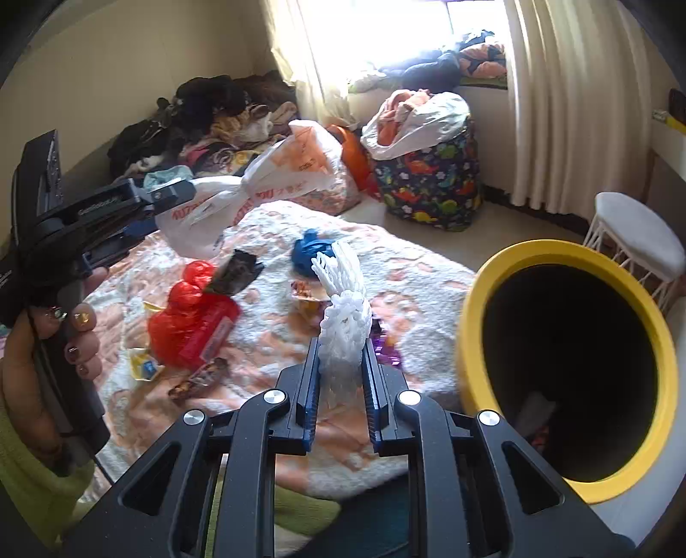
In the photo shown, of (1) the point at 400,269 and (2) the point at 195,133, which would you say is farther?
(2) the point at 195,133

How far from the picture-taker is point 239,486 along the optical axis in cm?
4.2

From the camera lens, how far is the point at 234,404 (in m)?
0.20

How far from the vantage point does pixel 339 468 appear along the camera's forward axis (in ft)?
0.54

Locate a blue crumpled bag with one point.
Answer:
(311, 256)

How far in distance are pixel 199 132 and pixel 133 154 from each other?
1.572 ft

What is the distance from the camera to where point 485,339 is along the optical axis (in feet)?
0.67

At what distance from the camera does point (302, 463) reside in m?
0.17

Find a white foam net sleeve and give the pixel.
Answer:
(343,309)

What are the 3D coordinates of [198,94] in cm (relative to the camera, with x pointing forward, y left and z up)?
(117.1, 90.7, 118.7)

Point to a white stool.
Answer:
(639, 232)

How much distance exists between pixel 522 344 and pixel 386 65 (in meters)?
1.67

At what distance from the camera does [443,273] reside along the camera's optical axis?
28.5 cm

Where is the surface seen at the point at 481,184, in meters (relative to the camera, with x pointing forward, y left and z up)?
(1.088, -0.679, 0.472)

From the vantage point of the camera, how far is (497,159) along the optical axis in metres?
1.02

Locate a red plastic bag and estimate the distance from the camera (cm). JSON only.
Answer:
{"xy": [189, 318], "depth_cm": 25.5}

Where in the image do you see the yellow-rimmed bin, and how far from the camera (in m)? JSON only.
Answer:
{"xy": [472, 309], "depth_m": 0.191}

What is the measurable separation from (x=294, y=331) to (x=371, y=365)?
0.17 meters

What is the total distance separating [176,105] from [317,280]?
174.8 cm

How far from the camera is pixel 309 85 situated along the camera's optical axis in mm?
1328

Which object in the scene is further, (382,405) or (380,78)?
(380,78)

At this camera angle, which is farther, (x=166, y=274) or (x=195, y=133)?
(x=195, y=133)
